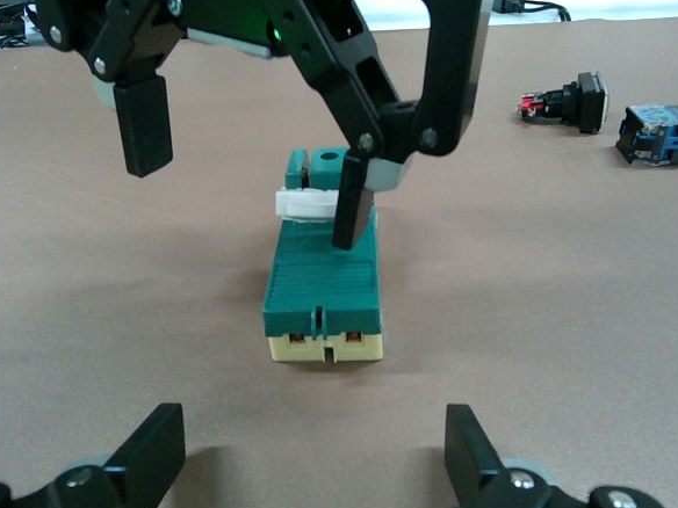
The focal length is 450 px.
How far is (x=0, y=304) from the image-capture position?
0.21 metres

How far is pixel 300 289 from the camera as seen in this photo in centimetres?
16.9

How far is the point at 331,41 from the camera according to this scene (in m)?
0.14

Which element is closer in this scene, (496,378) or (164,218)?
(496,378)

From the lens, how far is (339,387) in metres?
0.17

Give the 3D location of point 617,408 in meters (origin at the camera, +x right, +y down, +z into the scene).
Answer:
(0.098, 0.055, 0.155)

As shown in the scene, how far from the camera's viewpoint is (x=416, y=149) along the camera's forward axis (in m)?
0.14

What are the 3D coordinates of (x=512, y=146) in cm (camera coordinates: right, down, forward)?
(12.9, -8.0, 33.4)

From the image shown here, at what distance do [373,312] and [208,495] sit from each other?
79 millimetres

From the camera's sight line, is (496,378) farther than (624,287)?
No

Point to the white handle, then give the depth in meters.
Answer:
(308, 204), 0.181 meters

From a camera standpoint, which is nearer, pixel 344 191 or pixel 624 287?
pixel 344 191

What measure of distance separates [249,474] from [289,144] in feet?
0.86

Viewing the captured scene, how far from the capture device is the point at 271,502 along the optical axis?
135 millimetres

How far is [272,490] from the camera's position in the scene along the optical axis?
5.43 inches

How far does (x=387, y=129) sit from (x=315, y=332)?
2.95 inches

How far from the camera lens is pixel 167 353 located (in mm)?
185

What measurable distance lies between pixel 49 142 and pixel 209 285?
26.4cm
